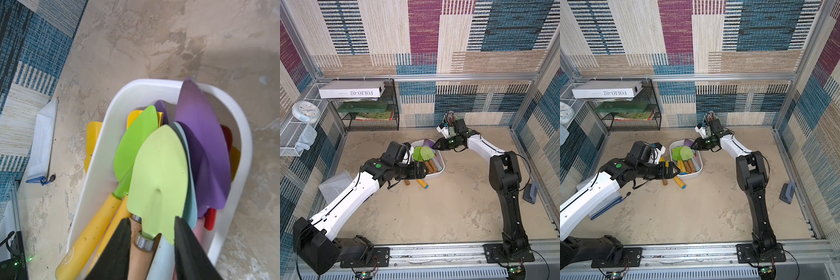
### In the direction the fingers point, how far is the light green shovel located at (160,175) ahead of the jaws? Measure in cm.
Approx. 5.6 centimeters.

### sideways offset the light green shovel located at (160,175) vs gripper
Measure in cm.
0.8 centimeters to the right.

